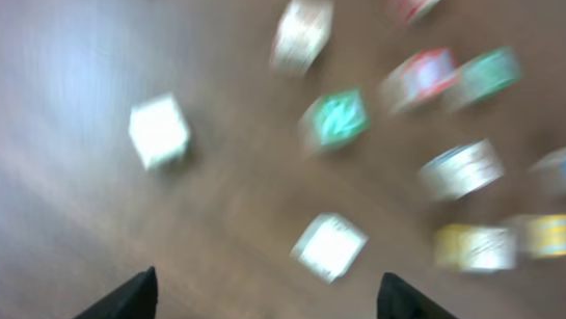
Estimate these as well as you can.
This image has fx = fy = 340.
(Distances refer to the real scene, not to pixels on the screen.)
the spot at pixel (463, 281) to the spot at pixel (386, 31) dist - 216 millimetres
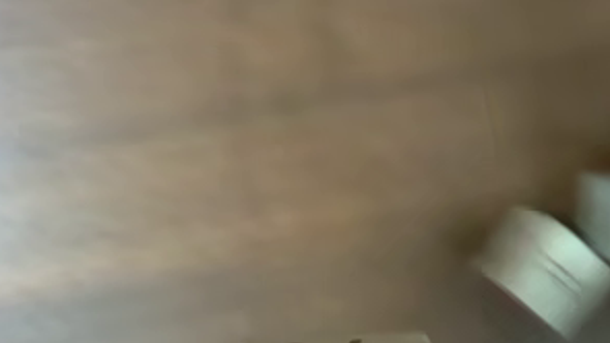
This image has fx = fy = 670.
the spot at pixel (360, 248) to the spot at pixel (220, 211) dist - 53 millimetres
